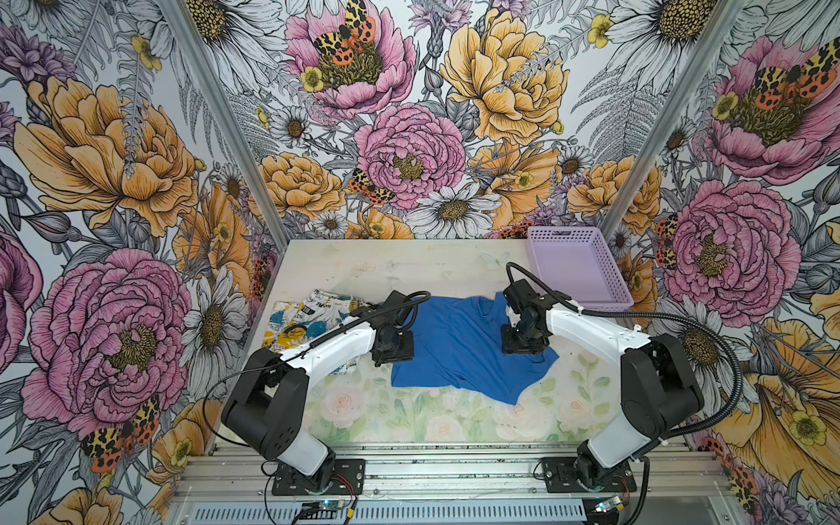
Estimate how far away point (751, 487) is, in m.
0.698
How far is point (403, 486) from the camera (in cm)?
74.8
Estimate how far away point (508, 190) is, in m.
1.109
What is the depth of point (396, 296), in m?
0.733
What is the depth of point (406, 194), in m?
1.120
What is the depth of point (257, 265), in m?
1.096
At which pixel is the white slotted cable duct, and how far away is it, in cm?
(192, 512), 71.9 cm
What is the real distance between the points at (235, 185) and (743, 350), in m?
1.342
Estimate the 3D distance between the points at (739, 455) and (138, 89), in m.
1.457
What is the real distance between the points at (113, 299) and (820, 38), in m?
1.320
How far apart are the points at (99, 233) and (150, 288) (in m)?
0.144
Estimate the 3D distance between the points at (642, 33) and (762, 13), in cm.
20.7
